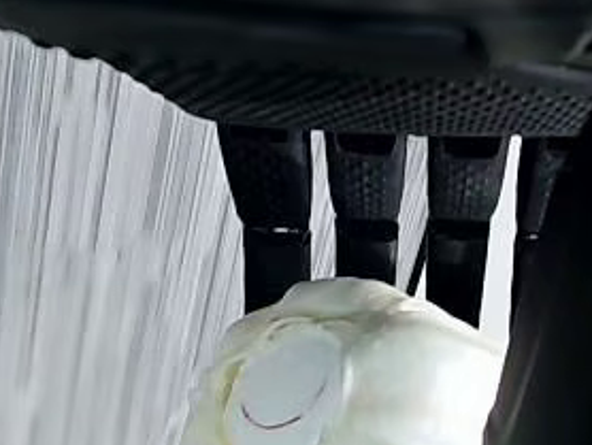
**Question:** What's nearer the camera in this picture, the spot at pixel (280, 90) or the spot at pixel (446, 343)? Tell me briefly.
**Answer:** That would be the spot at pixel (280, 90).

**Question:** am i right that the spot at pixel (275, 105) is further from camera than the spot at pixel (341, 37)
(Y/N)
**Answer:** Y.

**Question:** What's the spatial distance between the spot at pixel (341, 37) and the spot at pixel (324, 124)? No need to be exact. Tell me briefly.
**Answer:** ~4 centimeters

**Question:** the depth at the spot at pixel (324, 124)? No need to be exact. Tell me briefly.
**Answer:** 9 centimeters from the camera.

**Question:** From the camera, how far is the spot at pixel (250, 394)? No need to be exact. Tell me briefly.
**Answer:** I'd say 11 centimeters.

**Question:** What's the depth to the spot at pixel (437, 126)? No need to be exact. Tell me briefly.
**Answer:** Somewhere near 8 centimeters.

